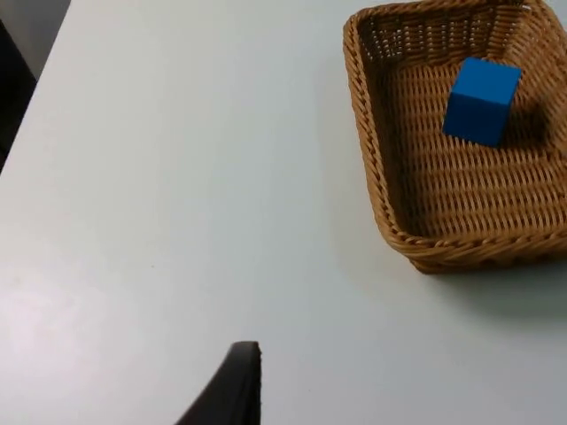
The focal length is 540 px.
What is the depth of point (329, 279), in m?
0.441
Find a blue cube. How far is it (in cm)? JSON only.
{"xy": [480, 99], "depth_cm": 45.7}
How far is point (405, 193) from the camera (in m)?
0.472
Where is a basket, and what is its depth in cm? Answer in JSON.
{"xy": [365, 133], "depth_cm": 44.5}
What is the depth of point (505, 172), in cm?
47.5
